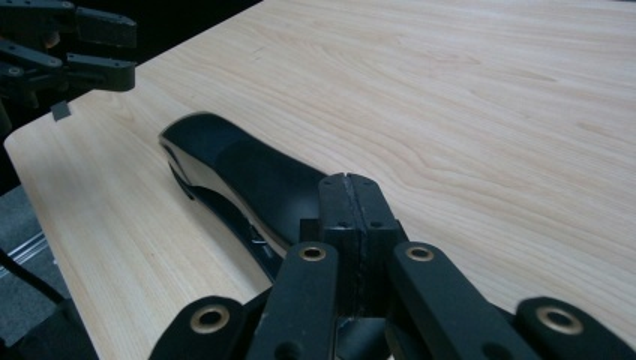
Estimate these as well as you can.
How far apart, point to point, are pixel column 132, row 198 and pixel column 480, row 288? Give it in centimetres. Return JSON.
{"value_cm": 28.7}
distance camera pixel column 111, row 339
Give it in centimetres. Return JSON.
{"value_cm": 20.7}
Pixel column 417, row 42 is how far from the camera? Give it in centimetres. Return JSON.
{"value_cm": 39.2}
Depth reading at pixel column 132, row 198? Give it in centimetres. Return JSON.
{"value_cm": 29.5}
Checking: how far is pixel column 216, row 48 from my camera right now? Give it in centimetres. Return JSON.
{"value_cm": 48.2}
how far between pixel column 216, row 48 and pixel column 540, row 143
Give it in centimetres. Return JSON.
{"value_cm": 42.9}
